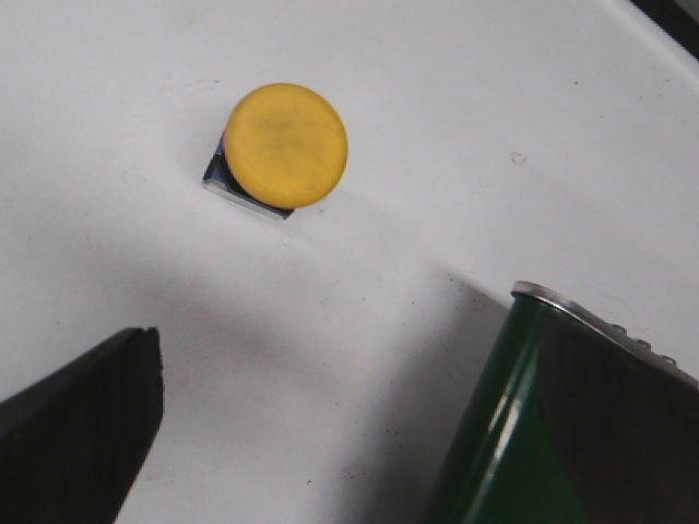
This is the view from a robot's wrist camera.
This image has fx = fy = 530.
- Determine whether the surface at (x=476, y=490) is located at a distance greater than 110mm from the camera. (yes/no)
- Yes
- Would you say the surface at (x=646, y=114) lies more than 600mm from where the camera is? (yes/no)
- No
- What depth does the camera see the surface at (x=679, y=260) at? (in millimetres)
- The camera is 307mm from the surface at (x=679, y=260).
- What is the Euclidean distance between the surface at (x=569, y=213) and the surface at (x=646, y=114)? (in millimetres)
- Straight line: 78mm.
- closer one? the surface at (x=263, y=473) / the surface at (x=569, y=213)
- The surface at (x=263, y=473) is closer.
